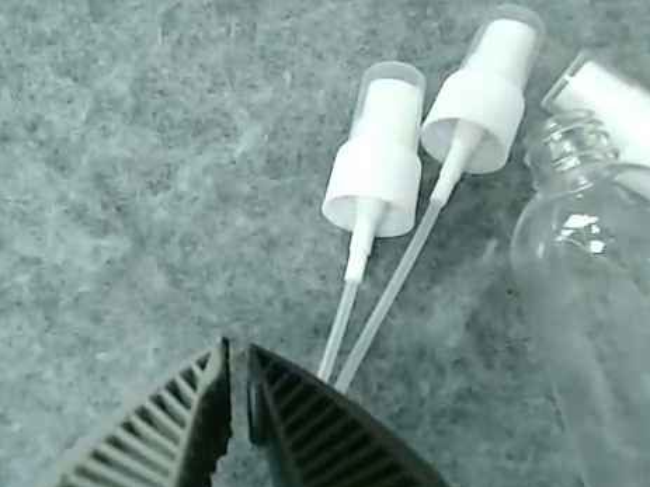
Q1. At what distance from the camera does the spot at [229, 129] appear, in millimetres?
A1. 168mm

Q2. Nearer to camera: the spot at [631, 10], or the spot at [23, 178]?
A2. The spot at [23, 178]

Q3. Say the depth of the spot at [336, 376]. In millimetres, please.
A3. 146mm

